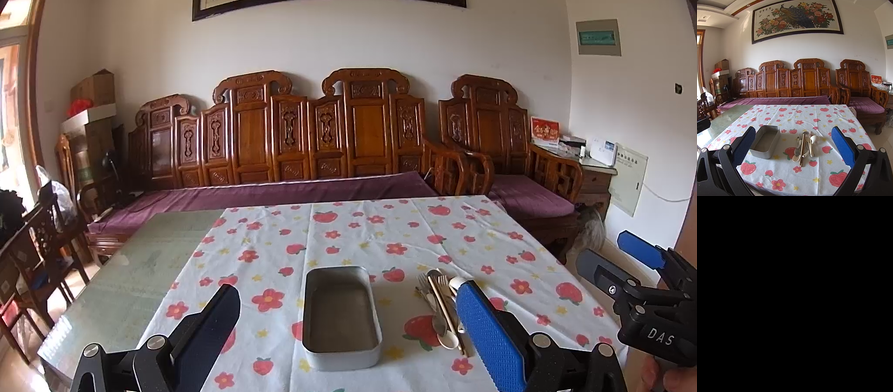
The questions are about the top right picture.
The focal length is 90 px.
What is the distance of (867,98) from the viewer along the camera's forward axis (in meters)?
1.190

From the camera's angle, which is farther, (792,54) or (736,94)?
(736,94)

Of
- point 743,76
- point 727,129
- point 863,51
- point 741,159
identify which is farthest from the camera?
point 743,76

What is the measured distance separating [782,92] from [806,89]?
1.420 ft

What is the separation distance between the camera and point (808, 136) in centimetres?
47.5

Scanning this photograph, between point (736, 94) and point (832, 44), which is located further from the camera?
point (736, 94)

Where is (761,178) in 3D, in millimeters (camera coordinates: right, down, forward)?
(-133, 316, 244)

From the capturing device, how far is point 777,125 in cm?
62.7

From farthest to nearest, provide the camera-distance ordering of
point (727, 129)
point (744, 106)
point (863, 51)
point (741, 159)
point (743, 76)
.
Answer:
point (743, 76) → point (863, 51) → point (744, 106) → point (727, 129) → point (741, 159)

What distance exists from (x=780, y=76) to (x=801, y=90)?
451 millimetres

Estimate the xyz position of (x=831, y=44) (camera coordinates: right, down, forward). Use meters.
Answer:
(0.643, -0.944, 1.342)

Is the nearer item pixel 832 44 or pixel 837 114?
pixel 837 114

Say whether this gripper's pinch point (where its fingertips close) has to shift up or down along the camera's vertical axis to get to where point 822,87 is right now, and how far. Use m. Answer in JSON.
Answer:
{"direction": "up", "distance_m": 0.217}

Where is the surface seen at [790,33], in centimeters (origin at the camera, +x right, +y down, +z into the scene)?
(-7.6, -117.5, 140.0)

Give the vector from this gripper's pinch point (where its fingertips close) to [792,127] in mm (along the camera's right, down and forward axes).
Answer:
(-18, 152, 463)

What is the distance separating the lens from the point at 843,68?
1.379 metres

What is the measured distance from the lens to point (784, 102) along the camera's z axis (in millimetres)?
1344

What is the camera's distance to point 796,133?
0.528 m

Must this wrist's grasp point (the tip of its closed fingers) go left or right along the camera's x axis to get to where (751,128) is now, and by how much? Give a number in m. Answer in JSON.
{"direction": "left", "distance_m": 0.051}

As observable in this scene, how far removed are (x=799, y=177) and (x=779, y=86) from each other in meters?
1.496

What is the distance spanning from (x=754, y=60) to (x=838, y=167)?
2040 millimetres

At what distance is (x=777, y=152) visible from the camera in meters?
0.393

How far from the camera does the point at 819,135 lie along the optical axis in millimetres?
486

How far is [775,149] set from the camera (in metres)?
0.411

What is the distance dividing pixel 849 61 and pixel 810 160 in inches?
63.52

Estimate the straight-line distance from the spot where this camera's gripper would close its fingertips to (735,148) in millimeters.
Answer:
84

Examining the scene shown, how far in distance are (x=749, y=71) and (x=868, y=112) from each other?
2.138 metres
